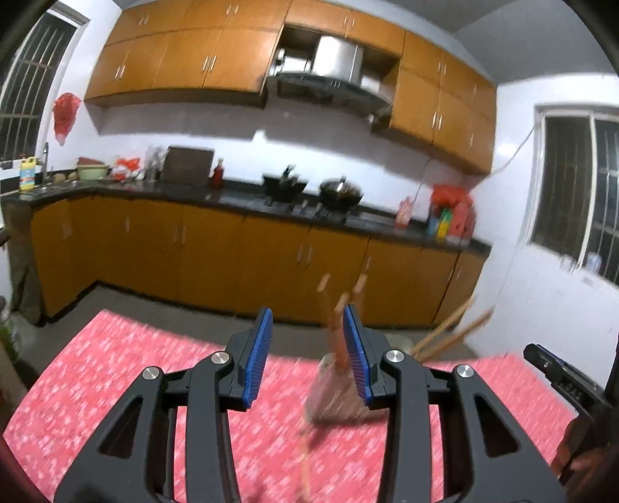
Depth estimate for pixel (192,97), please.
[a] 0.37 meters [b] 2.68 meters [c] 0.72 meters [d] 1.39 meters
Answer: [d]
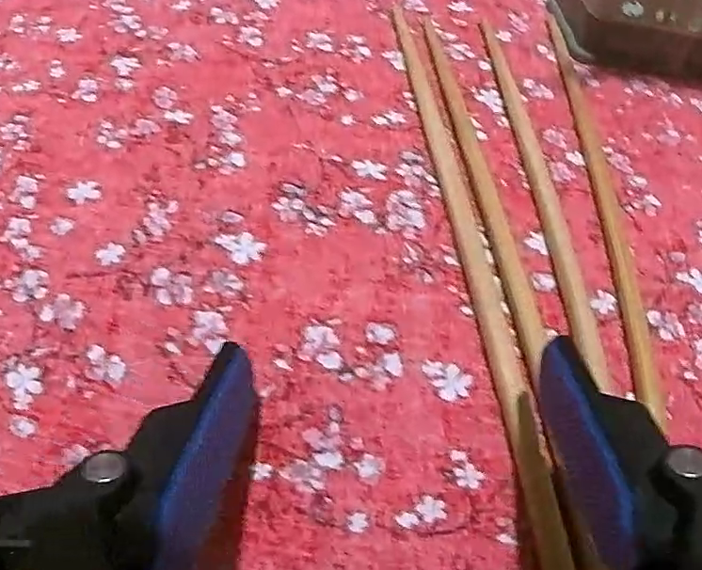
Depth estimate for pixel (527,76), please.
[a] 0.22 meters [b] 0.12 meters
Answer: [a]
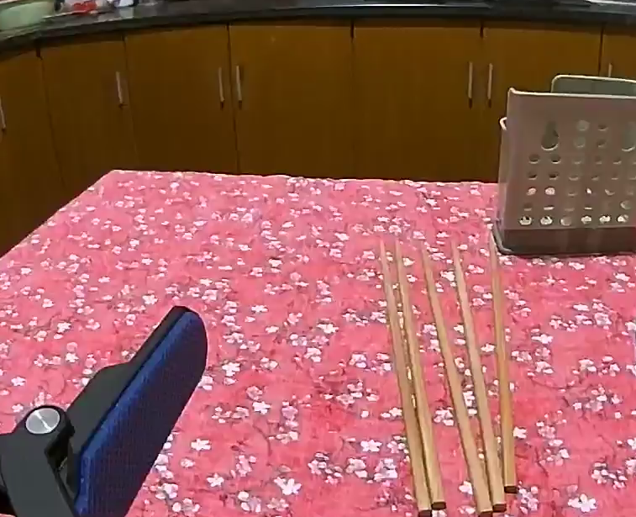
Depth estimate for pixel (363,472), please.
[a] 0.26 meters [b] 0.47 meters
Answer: [a]
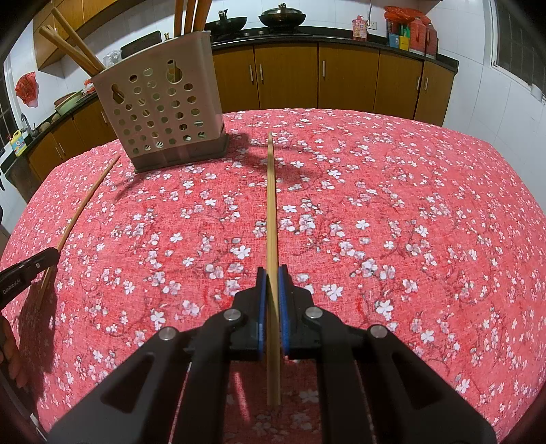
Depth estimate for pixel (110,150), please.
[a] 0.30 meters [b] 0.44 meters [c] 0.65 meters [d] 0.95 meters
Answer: [a]
